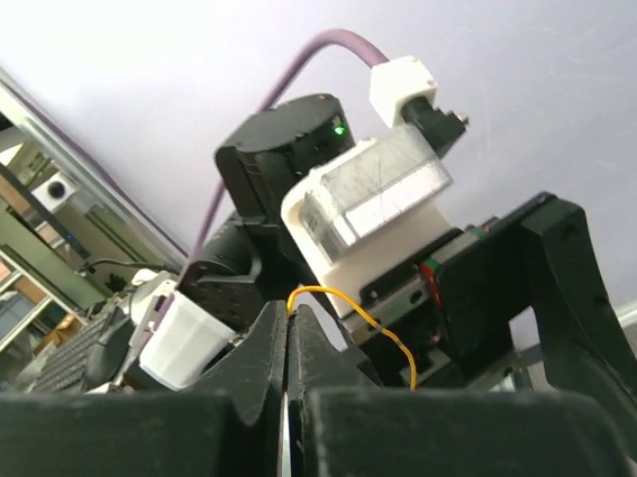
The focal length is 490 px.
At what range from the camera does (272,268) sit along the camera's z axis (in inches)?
11.36

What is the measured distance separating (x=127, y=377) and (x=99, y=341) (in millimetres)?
157

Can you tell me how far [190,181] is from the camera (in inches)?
25.93

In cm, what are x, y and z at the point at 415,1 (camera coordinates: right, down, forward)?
(10.3, -25.3, 52.9)

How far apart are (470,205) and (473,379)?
45.0 cm

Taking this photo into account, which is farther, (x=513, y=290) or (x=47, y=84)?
(x=47, y=84)

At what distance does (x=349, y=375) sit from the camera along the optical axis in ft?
0.284

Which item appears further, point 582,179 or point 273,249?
point 582,179

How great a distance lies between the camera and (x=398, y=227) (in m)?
0.184

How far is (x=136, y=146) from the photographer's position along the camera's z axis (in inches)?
25.40

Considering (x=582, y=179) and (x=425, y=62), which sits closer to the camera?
(x=425, y=62)

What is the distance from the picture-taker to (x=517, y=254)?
19.5cm

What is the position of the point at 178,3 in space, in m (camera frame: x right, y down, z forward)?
(-0.159, -0.265, 0.548)

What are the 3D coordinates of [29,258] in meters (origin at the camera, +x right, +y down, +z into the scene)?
(-2.124, 0.149, 3.457)

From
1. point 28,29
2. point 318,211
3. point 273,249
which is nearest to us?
point 318,211

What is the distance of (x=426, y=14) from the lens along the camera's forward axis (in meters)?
0.534

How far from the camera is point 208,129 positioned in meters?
0.614

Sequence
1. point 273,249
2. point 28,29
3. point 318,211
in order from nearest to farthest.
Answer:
point 318,211 < point 273,249 < point 28,29

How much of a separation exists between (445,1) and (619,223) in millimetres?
350

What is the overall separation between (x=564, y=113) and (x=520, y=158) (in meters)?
0.066

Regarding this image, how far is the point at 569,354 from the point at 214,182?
0.527 meters

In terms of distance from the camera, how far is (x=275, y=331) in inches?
4.41

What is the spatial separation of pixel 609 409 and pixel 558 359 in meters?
0.026
